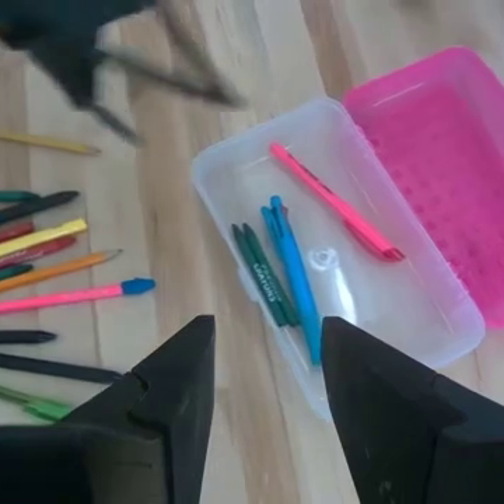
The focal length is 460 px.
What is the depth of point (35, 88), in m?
0.40
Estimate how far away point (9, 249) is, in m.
0.35
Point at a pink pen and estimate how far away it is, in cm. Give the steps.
Location: (373, 240)
Endpoints: (270, 145), (395, 261)
Apparent span = √((395 - 270)² + (261 - 145)²) = 171 px
True span ≈ 13.6 cm
Distance = focal length · true span / apparent span = 460 · 13.6 / 171 = 36.6 cm
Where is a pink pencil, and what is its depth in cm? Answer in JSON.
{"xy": [133, 287], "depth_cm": 34.2}
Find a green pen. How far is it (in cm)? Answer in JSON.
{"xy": [49, 410], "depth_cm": 31.4}
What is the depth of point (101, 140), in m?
0.39
